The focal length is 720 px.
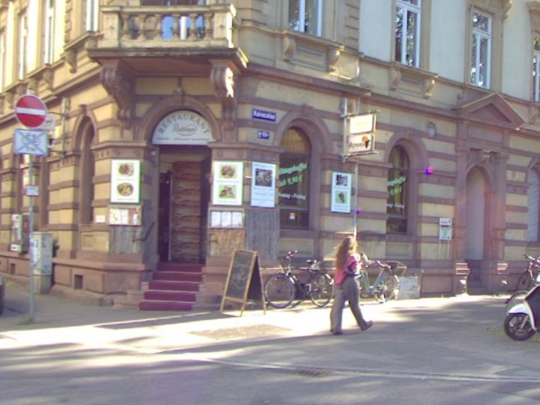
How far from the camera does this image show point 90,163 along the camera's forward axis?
17.4m

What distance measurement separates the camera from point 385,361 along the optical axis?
29.8ft

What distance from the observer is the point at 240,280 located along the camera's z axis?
14186 millimetres

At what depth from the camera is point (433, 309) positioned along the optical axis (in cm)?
1512

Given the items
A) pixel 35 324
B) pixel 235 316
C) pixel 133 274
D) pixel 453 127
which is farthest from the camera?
pixel 453 127

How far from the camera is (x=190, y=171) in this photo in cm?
1743

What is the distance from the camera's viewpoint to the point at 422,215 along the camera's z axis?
61.8ft

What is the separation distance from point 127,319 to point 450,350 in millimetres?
5821

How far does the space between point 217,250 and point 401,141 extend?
632 centimetres

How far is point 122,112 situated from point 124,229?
92.4 inches

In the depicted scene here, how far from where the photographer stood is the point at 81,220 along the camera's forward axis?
679 inches

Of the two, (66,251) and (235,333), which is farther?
(66,251)

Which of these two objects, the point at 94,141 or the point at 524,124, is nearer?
the point at 94,141

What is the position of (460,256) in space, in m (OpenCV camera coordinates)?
(5.20, 1.44, 19.53)

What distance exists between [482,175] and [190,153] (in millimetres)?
9024

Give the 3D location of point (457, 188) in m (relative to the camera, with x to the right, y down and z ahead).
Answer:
(5.09, -0.35, 19.61)

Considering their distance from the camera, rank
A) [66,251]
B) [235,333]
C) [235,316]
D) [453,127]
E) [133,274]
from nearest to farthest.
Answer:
[235,333] < [235,316] < [133,274] < [66,251] < [453,127]

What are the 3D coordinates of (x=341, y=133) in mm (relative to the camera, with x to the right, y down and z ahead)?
(1648, -1516, 16688)

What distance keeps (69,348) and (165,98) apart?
6.94 meters

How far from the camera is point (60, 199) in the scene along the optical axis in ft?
59.2

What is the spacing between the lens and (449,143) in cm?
1944

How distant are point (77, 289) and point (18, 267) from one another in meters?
5.61

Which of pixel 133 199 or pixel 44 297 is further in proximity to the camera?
pixel 44 297
